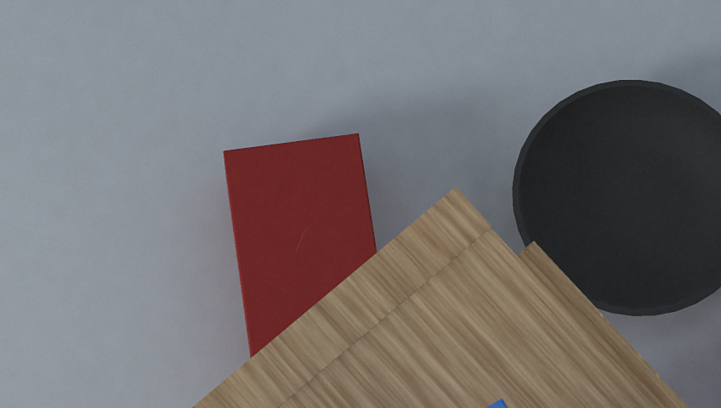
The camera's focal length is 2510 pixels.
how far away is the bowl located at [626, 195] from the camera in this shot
46.1 in.
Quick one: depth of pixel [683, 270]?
45.6 in.
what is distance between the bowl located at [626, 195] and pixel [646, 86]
2.1 in.
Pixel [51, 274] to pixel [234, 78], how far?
5.0 in.
